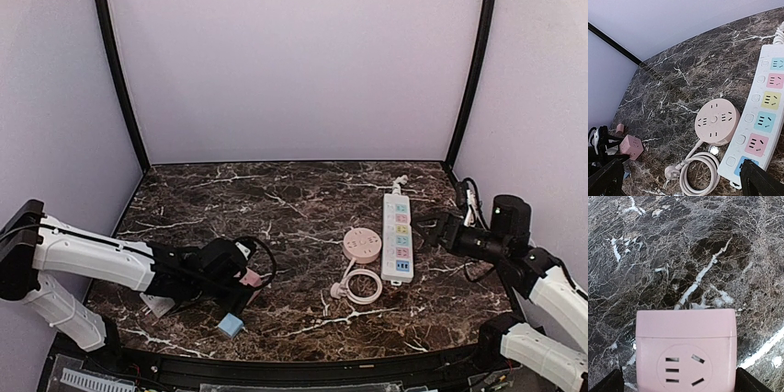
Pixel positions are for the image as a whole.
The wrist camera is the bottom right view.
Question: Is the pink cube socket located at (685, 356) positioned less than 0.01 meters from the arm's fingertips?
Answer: no

